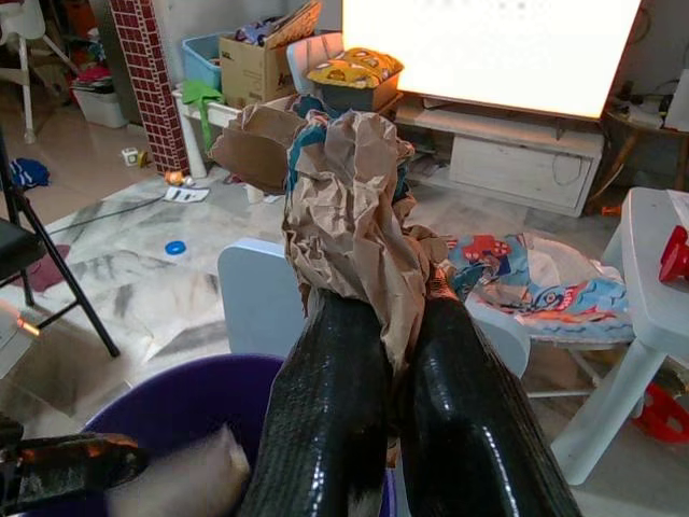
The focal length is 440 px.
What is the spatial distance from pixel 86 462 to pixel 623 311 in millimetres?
910

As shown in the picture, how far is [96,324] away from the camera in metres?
1.146

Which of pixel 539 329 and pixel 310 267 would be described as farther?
pixel 539 329

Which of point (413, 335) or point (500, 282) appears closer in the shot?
point (413, 335)

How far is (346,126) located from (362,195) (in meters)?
0.019

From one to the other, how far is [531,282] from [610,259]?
0.658 feet

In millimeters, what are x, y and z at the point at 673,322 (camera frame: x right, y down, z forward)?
(504, 111, 663)

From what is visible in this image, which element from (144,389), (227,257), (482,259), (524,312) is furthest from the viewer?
(482,259)

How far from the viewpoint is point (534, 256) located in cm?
122.4

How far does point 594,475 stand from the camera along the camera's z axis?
2.991ft

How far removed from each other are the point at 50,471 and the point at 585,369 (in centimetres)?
119.6

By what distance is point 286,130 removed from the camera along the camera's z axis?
120mm

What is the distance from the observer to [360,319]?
0.220ft

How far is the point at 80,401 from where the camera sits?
1.085 m

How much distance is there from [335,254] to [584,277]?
3.633ft

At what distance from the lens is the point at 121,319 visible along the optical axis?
132.1cm

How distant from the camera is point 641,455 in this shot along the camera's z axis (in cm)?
94.4

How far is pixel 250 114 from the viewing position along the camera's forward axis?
119 millimetres

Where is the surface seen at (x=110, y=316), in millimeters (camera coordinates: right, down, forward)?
(-698, 200, 1331)

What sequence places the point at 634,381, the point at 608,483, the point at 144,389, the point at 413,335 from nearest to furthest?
the point at 413,335 → the point at 144,389 → the point at 634,381 → the point at 608,483

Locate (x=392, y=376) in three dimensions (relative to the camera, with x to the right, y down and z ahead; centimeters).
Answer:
(0.7, 1.8, 6.4)

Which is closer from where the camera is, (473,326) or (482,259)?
(473,326)

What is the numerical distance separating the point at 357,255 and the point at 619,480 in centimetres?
111.5
